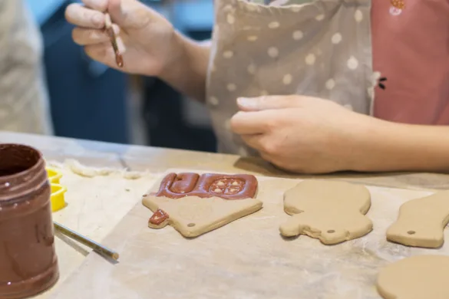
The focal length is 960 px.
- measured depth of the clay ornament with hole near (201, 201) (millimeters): 677
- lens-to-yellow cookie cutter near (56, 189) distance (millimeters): 708
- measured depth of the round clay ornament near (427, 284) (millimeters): 586
